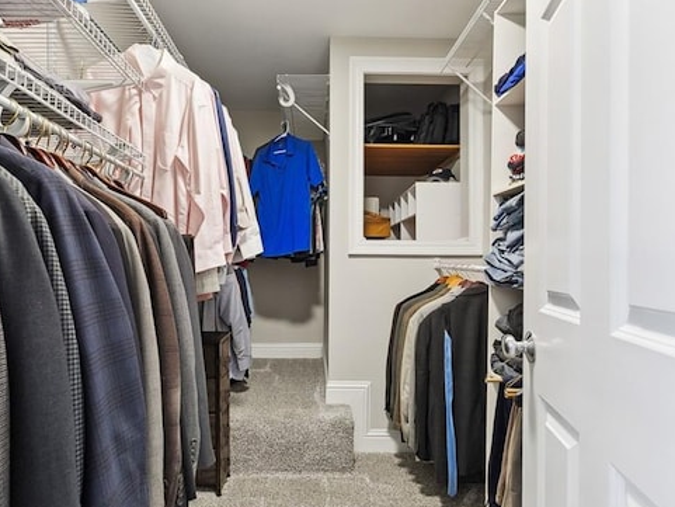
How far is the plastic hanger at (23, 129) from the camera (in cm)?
82.6
